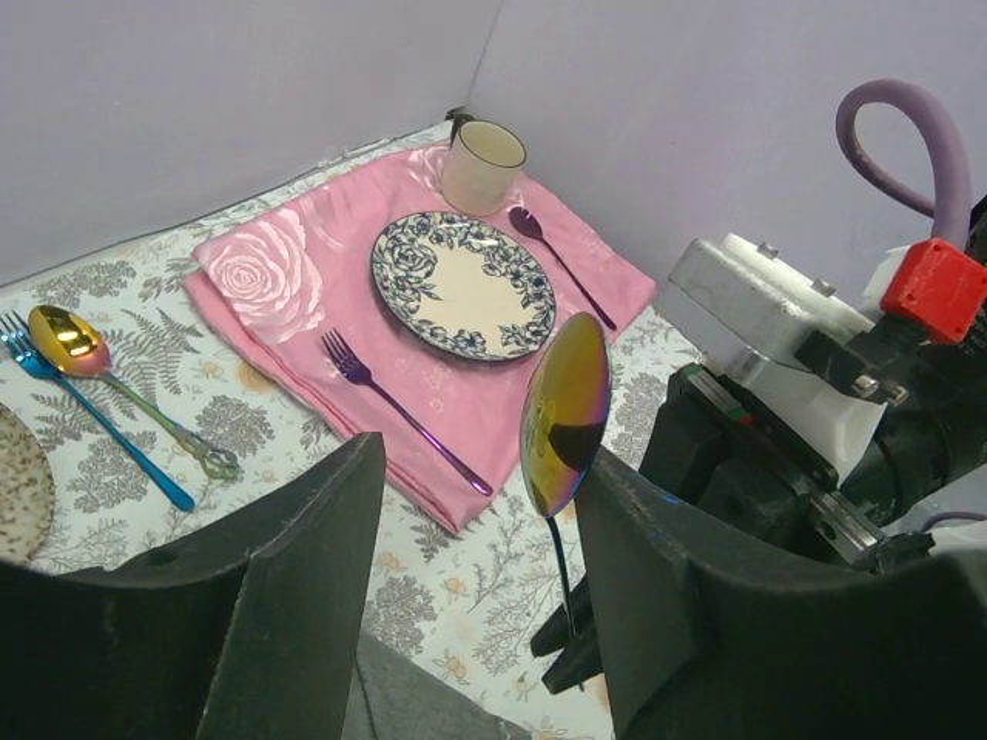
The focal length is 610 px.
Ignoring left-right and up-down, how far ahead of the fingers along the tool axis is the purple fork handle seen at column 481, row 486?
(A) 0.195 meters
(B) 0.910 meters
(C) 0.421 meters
A
